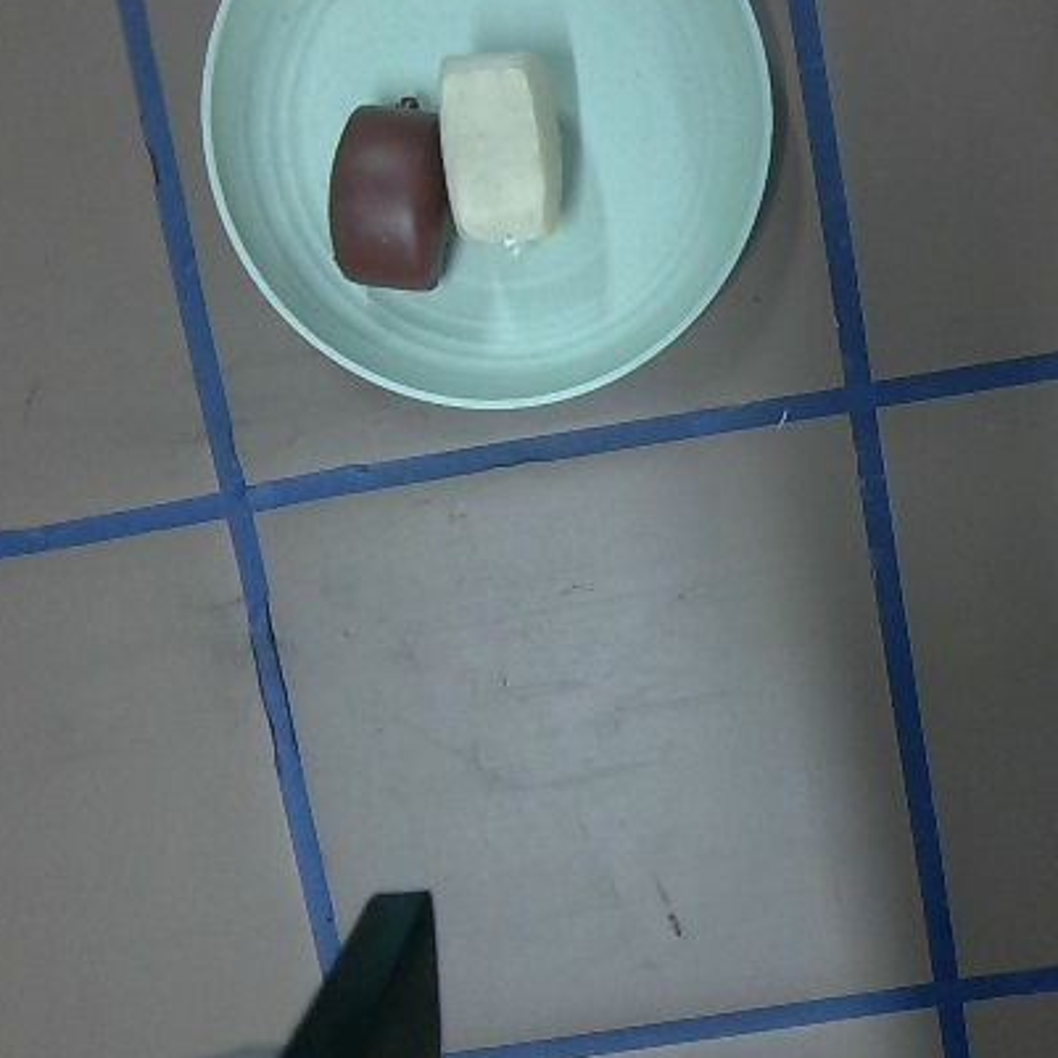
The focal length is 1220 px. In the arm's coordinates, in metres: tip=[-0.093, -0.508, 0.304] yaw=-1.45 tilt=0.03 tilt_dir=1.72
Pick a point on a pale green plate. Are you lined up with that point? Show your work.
Pale green plate: at (647, 209)
Spot straight below the gripper: (765, 543)
Error right in the picture ≈ -0.042 m
Error up in the picture ≈ 0.126 m
Picture right, in the arm's axes = (cos(yaw), sin(yaw)) = (cos(-1.45), sin(-1.45)) = (0.121, -0.993)
Picture up, in the arm's axes = (-sin(yaw), cos(yaw)) = (0.993, 0.121)
Move = error right · picture right + error up · picture up = -0.042 · (0.121, -0.993) + 0.126 · (0.993, 0.121) = (0.120, 0.057) m
New position = tip + move = (-0.093, -0.508) + (0.120, 0.057) = (0.027, -0.451) m
Length of the move = √(0.120² + 0.057²) = 0.133 m
Lined up (within 0.02 m)? 0.133 ≥ 0.02, so no
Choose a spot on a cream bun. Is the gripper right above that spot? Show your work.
Cream bun: at (505, 149)
Spot straight below the gripper: (765, 543)
Error right in the picture ≈ -0.086 m
Error up in the picture ≈ 0.141 m
Picture right, in the arm's axes = (cos(yaw), sin(yaw)) = (cos(-1.45), sin(-1.45)) = (0.121, -0.993)
Picture up, in the arm's axes = (-sin(yaw), cos(yaw)) = (0.993, 0.121)
Move = error right · picture right + error up · picture up = -0.086 · (0.121, -0.993) + 0.141 · (0.993, 0.121) = (0.130, 0.102) m
New position = tip + move = (-0.093, -0.508) + (0.130, 0.102) = (0.037, -0.406) m
Length of the move = √(0.130² + 0.102²) = 0.165 m
Lined up (within 0.02 m)? 0.165 ≥ 0.02, so no
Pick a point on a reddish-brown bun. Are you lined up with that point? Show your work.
Reddish-brown bun: at (389, 196)
Spot straight below the gripper: (765, 543)
Error right in the picture ≈ -0.126 m
Error up in the picture ≈ 0.127 m
Picture right, in the arm's axes = (cos(yaw), sin(yaw)) = (cos(-1.45), sin(-1.45)) = (0.121, -0.993)
Picture up, in the arm's axes = (-sin(yaw), cos(yaw)) = (0.993, 0.121)
Move = error right · picture right + error up · picture up = -0.126 · (0.121, -0.993) + 0.127 · (0.993, 0.121) = (0.111, 0.140) m
New position = tip + move = (-0.093, -0.508) + (0.111, 0.140) = (0.018, -0.368) m
Length of the move = √(0.111² + 0.140²) = 0.179 m
Lined up (within 0.02 m)? 0.179 ≥ 0.02, so no
